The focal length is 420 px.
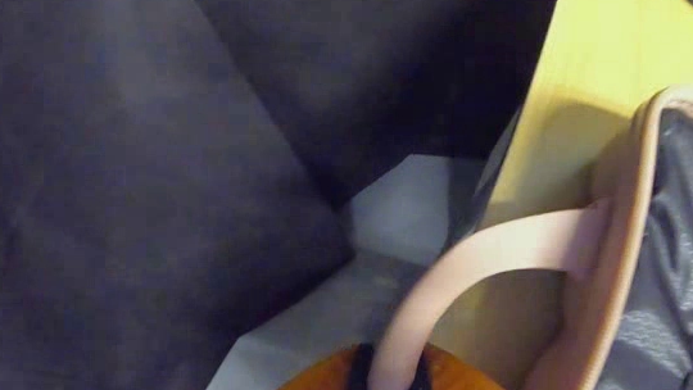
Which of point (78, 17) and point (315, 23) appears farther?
point (315, 23)

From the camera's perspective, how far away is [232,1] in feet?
0.914

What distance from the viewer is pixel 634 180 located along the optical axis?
0.412 ft

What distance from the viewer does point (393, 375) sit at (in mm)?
115

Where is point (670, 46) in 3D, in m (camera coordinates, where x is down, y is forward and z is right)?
(-0.124, 0.222, 0.241)

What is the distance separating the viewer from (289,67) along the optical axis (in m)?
0.359

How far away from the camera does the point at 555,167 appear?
0.199 m

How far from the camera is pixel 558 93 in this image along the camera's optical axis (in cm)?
21.5

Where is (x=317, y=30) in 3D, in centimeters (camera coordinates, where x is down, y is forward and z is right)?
(-16.9, 35.2, -3.0)

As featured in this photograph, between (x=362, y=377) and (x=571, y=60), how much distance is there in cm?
23.7

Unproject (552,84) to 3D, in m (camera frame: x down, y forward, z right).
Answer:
(-0.074, 0.218, 0.122)

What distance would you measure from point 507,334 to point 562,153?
112 mm

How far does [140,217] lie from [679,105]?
36.4cm

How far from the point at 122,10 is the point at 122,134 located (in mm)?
97

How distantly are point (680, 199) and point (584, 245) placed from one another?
3.12 inches

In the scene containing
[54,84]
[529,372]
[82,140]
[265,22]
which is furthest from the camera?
[265,22]

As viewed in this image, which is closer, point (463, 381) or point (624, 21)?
point (463, 381)

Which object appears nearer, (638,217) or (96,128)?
(638,217)

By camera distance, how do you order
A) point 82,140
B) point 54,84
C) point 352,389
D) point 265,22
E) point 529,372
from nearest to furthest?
point 352,389
point 529,372
point 54,84
point 82,140
point 265,22

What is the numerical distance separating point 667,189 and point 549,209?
0.063 metres

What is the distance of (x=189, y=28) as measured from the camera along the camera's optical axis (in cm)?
26.1

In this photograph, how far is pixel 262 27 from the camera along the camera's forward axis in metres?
0.313

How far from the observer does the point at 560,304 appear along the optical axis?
0.550 feet
